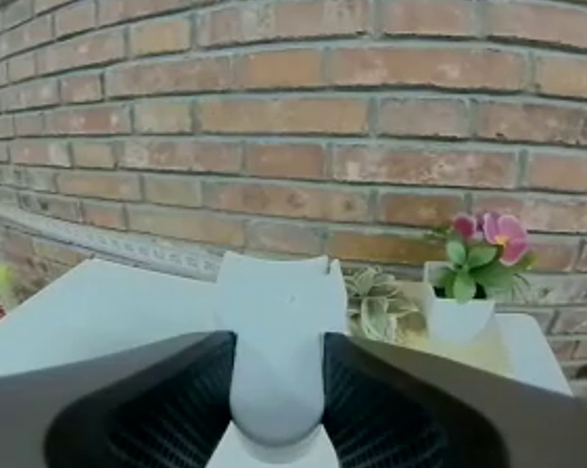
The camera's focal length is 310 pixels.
### When you look at this picture and think about how far things are from the camera, which would you say is nearer, the surface at x=42, y=258 or the surface at x=562, y=310?
surface at x=562, y=310

### dist the surface at x=504, y=224 to the surface at x=205, y=276 in mm? Digits only.
440

### Of the surface at x=308, y=55 and the surface at x=205, y=276, which is a longer way from the camera?
surface at x=205, y=276

### Is the surface at x=504, y=224 nearer the camera than the surface at x=418, y=270 is?
Yes

### Is the surface at x=145, y=24 less than 200 millimeters out from the lens?
No

### Estimate the real-world distance between the surface at x=308, y=55 and the surface at x=562, y=310. I need it in mm. Digits only.
518

